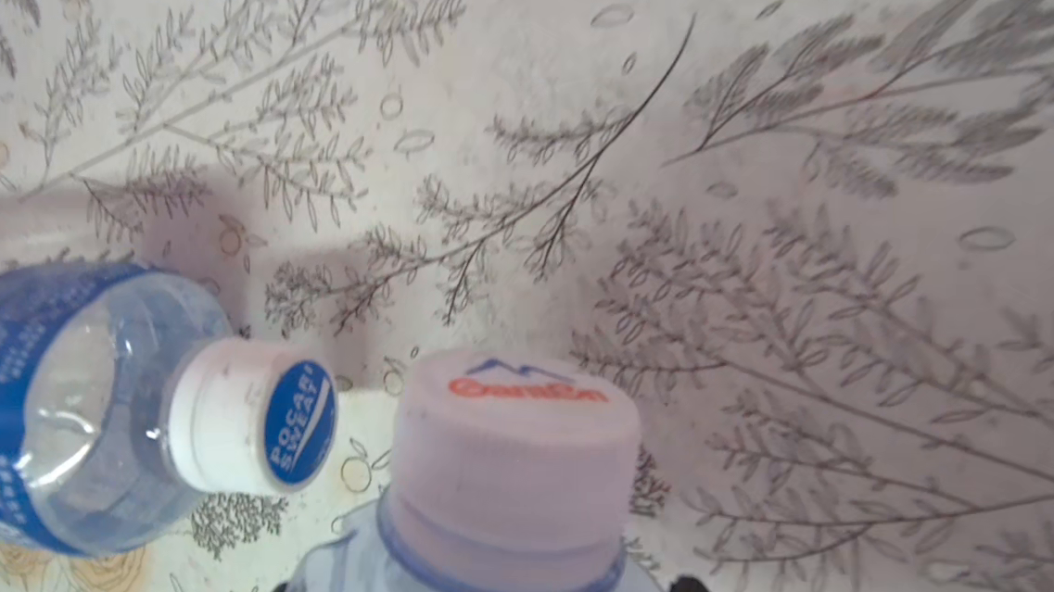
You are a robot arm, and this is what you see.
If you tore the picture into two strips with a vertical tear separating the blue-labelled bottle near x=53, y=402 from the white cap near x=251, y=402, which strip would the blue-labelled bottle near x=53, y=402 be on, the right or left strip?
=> left
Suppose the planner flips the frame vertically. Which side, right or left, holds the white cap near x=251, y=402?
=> left
